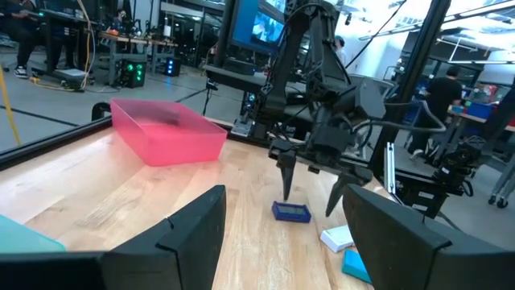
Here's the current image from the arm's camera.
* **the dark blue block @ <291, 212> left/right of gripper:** right
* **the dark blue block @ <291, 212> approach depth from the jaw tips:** 11 in
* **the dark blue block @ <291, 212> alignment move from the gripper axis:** 2 in right and 8 in down
